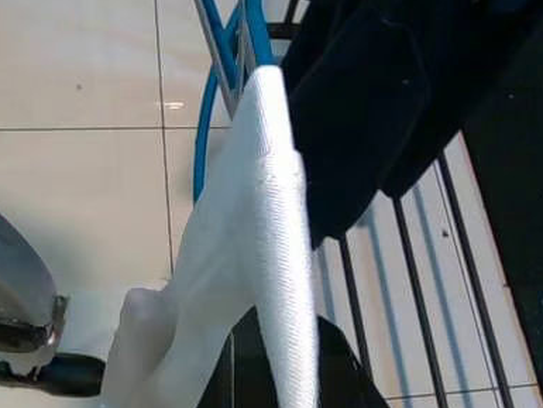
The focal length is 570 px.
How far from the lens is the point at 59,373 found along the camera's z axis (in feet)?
2.600

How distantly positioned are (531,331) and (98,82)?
0.941m

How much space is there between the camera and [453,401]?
37.12 inches

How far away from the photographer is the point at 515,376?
988mm

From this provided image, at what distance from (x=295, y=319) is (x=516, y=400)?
1042 mm

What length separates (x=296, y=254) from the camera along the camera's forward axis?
73mm

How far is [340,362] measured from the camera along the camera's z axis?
0.078 metres

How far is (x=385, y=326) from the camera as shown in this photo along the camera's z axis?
979 millimetres

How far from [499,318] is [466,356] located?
0.343ft

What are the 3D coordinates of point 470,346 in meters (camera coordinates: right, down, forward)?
(0.347, 0.250, 0.994)

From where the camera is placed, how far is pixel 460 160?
1.177 meters

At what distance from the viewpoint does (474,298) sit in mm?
1031

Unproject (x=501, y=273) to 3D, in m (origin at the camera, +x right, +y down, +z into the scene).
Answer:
(0.426, 0.130, 1.072)

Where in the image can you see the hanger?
(261, 34)
